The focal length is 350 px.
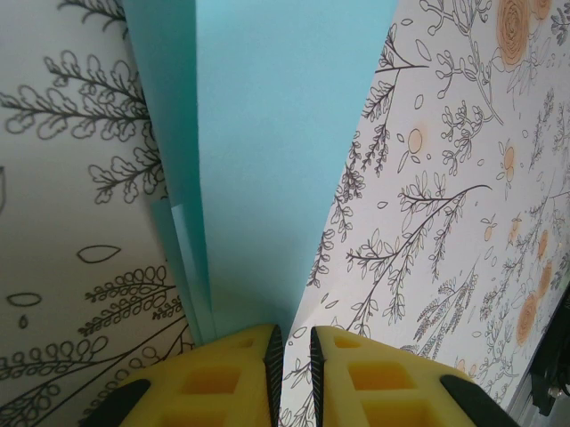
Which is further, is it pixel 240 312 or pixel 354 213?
pixel 354 213

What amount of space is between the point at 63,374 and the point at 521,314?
0.913 feet

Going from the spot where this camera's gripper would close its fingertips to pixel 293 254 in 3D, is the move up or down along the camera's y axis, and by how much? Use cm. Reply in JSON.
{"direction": "up", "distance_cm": 2.5}

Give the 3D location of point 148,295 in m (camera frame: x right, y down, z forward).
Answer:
(-0.029, 0.017, 0.072)

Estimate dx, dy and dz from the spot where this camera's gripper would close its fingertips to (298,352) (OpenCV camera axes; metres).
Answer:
(0.001, 0.007, 0.010)

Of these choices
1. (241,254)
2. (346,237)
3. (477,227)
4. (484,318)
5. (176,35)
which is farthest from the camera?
(484,318)

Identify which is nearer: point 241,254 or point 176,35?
point 176,35

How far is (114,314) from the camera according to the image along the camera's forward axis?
0.068 metres

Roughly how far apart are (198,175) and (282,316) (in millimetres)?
44

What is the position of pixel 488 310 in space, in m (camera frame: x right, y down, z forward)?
(0.116, 0.056, 0.200)

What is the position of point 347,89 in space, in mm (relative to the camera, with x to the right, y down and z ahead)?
(13, -27, 74)

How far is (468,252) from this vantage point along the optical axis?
169 millimetres

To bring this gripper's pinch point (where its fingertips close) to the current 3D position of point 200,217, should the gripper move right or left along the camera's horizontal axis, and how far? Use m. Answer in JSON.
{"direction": "left", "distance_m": 0.019}

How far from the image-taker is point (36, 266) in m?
0.059

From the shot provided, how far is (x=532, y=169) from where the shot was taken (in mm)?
212

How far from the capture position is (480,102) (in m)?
0.154

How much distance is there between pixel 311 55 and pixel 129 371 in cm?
7.4

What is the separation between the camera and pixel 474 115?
0.152 meters

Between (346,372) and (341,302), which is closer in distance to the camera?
(346,372)

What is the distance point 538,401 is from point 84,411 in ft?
1.231

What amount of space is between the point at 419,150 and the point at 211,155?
9.1 cm

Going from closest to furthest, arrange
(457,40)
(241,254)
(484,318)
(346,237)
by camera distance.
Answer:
(241,254), (346,237), (457,40), (484,318)

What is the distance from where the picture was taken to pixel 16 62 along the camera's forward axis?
5.3 centimetres

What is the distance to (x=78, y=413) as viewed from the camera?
2.61 inches

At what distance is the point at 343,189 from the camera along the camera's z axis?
0.344ft

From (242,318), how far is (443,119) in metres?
0.109

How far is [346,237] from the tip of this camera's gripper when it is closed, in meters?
0.035
